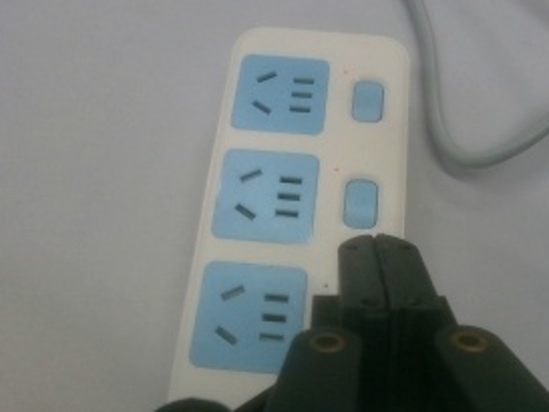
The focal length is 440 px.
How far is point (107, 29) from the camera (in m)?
0.208
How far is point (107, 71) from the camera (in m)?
0.201
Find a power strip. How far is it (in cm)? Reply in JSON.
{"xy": [308, 171], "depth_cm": 15.6}
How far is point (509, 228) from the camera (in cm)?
18.2
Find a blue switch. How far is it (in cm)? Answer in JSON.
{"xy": [360, 191], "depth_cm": 15.4}
